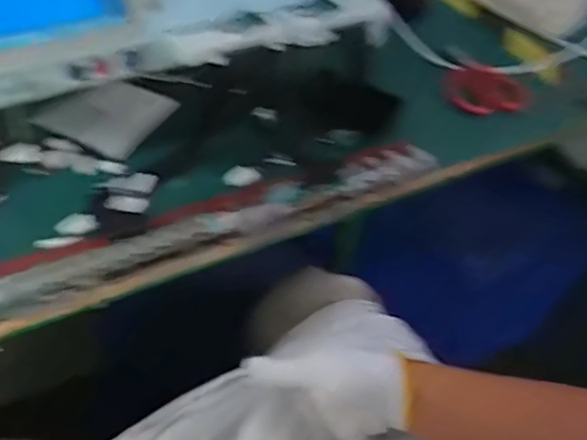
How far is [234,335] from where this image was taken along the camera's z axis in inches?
35.22

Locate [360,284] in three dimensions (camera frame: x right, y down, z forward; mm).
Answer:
(79, 76, 733)

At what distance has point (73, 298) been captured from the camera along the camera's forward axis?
483 millimetres

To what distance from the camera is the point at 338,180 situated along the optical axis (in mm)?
576

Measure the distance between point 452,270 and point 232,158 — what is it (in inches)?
25.32

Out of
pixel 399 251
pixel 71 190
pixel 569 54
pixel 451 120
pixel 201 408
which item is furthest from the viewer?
pixel 399 251

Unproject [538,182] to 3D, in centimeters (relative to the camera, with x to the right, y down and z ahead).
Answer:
(38.1, -5.8, 97.0)

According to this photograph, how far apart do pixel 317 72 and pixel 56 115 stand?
269 millimetres

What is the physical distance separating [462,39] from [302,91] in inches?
10.54

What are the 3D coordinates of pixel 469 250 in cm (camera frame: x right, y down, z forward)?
(30.3, 5.3, 107.4)

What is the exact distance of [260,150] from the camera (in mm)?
580

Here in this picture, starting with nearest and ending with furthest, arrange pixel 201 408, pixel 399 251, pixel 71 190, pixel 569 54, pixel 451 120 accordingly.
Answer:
pixel 201 408, pixel 71 190, pixel 451 120, pixel 569 54, pixel 399 251

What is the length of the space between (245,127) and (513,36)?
469 mm

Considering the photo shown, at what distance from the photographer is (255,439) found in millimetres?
509

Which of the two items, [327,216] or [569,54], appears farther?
[569,54]

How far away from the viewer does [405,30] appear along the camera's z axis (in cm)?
74.9

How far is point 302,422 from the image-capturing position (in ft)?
1.72

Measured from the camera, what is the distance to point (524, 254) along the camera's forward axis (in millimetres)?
1107

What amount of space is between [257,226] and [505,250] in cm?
68.1

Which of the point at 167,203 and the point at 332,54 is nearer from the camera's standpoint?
the point at 167,203

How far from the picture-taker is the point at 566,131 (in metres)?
0.75

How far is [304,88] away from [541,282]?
72.2 cm

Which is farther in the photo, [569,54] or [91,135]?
[569,54]
